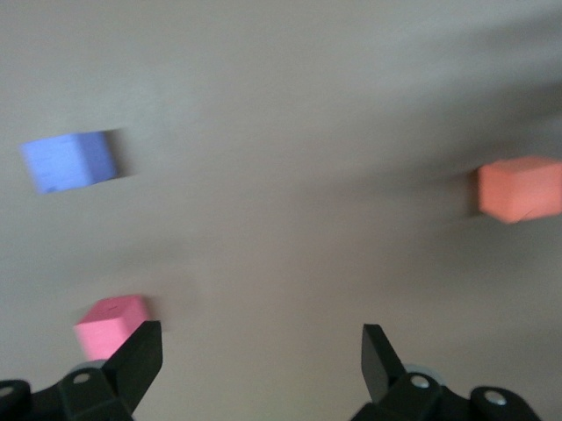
Depth-wise, which is further back, the point at (66,389) or the pinkish-red cube @ (110,324)?
pinkish-red cube @ (110,324)

Measure the straight-line distance from the point at (418,124) to the pinkish-red cube @ (110,324). Measure in meters. Number only.
0.468

What's the depth of the point at (421,337) in this frame? Measure in meters. Number only.
0.512

distance from camera to the point at (7,271)? Measure in meters. Number only.
0.480

